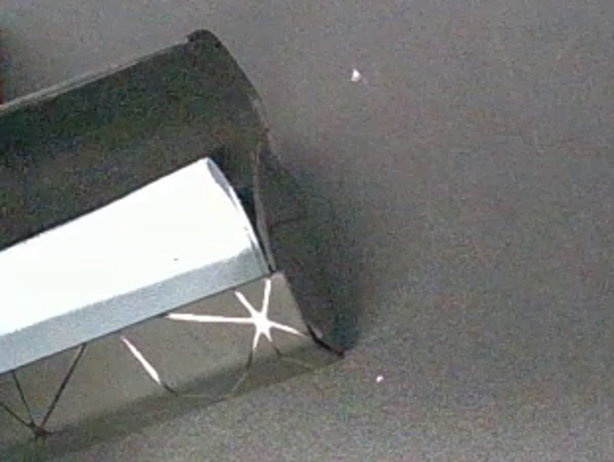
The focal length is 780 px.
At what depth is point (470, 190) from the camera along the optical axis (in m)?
0.199

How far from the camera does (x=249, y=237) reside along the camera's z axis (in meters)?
0.199

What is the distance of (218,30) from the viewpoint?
9.21 inches

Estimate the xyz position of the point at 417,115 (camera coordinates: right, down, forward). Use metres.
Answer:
(0.030, -0.031, 0.209)

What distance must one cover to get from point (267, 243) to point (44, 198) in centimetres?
5.9

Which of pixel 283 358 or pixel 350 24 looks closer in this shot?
pixel 283 358

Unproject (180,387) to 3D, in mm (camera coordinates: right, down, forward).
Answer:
(-29, 36, 178)

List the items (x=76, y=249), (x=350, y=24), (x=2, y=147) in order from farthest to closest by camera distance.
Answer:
(x=350, y=24)
(x=76, y=249)
(x=2, y=147)

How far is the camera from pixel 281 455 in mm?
198

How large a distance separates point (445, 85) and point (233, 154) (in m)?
0.060

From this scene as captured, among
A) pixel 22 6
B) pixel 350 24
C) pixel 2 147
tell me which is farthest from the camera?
pixel 22 6

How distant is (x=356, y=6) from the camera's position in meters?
0.222

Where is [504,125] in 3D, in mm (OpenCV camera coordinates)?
(51, -27, 201)

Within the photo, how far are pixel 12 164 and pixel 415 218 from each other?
0.098m

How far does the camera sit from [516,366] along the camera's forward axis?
18.5cm

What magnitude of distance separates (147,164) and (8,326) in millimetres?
64

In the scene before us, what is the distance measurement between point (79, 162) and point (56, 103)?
20 millimetres

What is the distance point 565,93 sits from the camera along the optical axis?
0.198 m

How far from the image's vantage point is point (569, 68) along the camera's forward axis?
0.199 meters

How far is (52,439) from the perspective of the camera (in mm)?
193

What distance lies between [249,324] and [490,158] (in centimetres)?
7.7

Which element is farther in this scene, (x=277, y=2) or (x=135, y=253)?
(x=277, y=2)

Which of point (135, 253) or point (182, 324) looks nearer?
point (182, 324)
